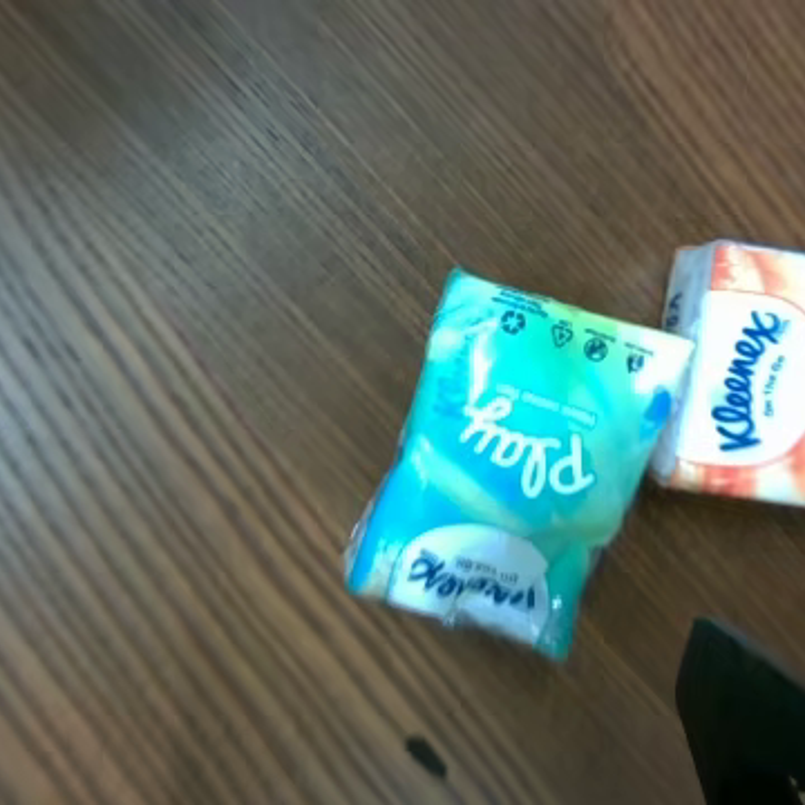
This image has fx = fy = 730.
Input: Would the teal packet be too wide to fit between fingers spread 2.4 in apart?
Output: nope
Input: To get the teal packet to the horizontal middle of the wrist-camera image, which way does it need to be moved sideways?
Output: left
